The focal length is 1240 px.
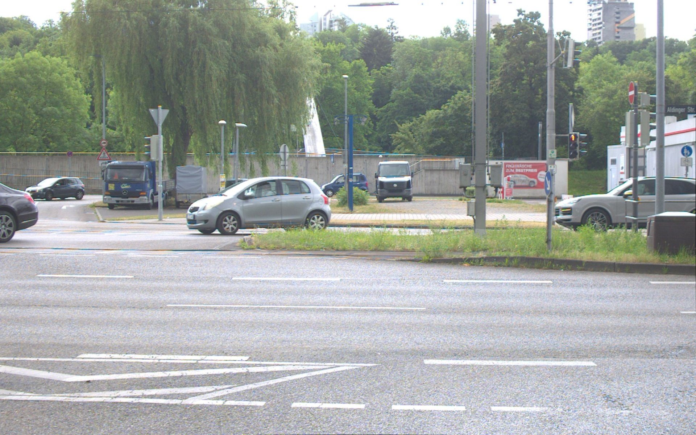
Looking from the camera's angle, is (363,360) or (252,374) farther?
(363,360)

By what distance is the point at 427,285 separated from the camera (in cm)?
1747

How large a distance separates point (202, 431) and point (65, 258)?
1437 cm

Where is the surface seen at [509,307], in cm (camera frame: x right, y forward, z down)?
(200, 1517, 114)

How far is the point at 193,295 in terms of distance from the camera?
16021 mm

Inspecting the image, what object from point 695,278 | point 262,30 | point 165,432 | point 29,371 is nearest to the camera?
point 165,432

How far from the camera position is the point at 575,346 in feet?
39.4

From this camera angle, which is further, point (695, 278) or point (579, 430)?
point (695, 278)

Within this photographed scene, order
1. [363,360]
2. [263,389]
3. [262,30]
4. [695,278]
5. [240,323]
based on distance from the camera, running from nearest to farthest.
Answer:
[263,389]
[363,360]
[240,323]
[695,278]
[262,30]

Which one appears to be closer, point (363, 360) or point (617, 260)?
point (363, 360)

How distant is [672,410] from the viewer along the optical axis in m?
8.70

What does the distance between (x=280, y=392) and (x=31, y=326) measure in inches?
183

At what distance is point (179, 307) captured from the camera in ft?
48.4

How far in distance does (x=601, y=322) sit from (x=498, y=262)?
21.5 ft

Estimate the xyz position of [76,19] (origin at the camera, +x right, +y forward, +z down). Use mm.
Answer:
(-14829, 68471, -10618)

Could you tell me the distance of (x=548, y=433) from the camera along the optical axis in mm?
7937

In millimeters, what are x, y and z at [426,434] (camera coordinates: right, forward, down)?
(507, 7834, 1384)

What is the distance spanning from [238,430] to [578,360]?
421 centimetres

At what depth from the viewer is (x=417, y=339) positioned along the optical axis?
487 inches

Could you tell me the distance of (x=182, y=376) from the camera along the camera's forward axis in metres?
9.97

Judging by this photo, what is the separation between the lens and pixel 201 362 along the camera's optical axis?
35.0ft

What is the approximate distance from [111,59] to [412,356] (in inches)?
2449

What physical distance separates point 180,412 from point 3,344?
3.79 m
